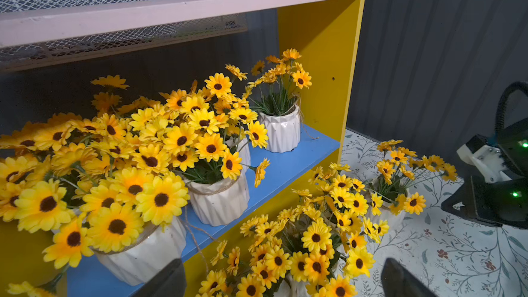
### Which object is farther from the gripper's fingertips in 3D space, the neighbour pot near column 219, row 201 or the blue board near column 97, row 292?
The blue board.

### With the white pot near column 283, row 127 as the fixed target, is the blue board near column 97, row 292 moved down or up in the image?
Up.

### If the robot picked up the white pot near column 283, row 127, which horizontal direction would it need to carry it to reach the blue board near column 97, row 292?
Left.

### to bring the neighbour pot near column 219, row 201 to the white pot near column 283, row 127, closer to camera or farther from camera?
Farther.

